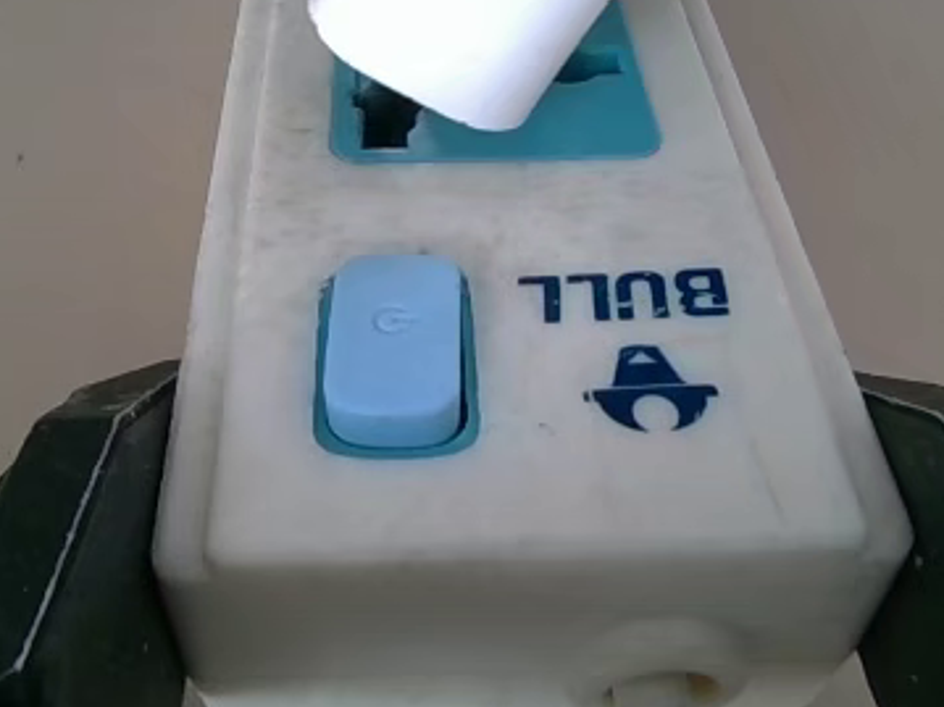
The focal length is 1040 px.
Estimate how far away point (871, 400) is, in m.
0.083
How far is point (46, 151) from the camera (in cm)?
16.3
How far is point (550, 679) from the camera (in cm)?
8.2
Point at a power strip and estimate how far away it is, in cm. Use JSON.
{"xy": [535, 456], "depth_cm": 7.8}
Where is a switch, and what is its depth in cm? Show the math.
Location: (395, 308)
Edges: (324, 352), (461, 352)
Span in the image = 461 - 324 = 137 px
Actual span: about 1.1 cm
Depth = focal length * actual span / span in the image = 1040 * 1.1 / 137 = 8.4 cm
